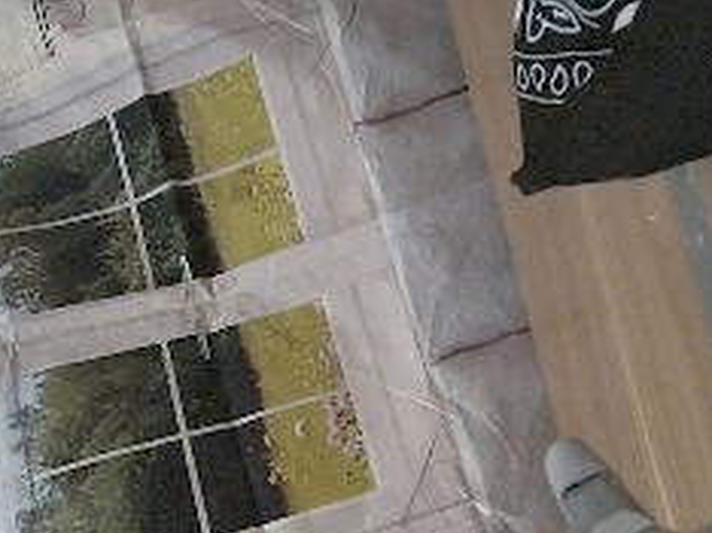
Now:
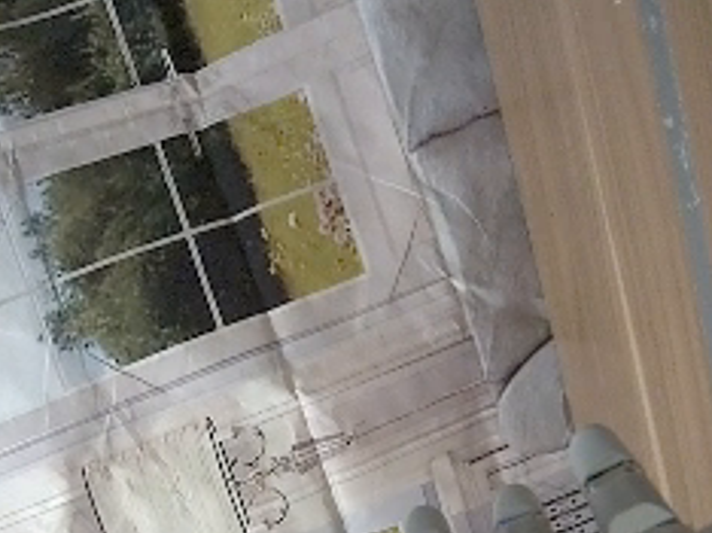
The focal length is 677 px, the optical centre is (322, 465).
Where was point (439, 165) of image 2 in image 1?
[463, 381]
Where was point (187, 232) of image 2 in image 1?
[183, 434]
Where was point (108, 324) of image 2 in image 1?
[83, 528]
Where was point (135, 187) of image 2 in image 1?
[134, 385]
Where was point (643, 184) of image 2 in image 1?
[698, 422]
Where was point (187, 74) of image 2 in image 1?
[203, 279]
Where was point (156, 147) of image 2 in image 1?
[163, 347]
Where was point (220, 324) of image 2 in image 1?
out of view
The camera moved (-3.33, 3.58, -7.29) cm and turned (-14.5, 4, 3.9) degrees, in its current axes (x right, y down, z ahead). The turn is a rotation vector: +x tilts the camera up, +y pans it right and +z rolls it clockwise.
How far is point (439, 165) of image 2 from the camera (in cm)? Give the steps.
Same point in image 1: (463, 381)
Lens distortion: small, but non-square pixels can throw off triangulation
Depth ≈ 55.1 cm
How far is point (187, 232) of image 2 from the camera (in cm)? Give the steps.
Same point in image 1: (183, 434)
Lens distortion: small, but non-square pixels can throw off triangulation
Depth ≈ 54.1 cm
